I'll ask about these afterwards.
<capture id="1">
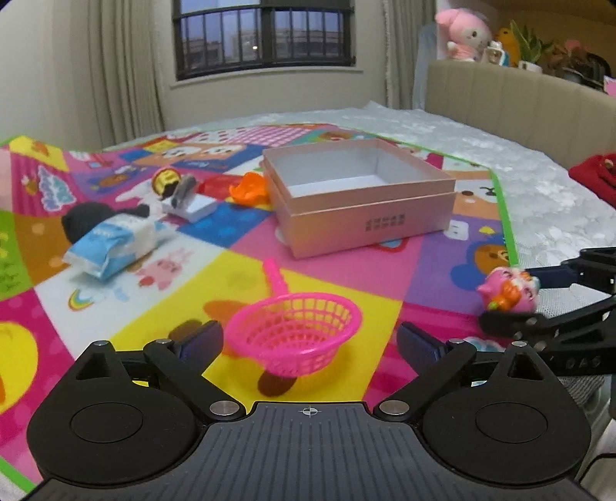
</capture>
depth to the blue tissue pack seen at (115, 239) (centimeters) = 25.7
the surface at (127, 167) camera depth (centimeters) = 61.8
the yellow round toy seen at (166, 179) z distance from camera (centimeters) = 41.4
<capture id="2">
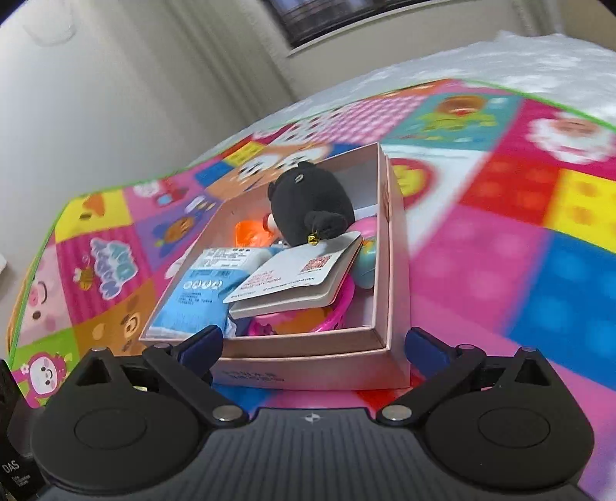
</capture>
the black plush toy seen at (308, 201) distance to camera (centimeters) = 20.4
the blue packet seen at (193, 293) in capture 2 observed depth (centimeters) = 19.0
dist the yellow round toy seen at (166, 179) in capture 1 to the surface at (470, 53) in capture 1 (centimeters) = 162.7
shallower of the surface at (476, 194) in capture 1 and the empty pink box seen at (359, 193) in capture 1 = empty pink box seen at (359, 193) in capture 1
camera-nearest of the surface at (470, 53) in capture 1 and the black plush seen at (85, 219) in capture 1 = black plush seen at (85, 219) in capture 1
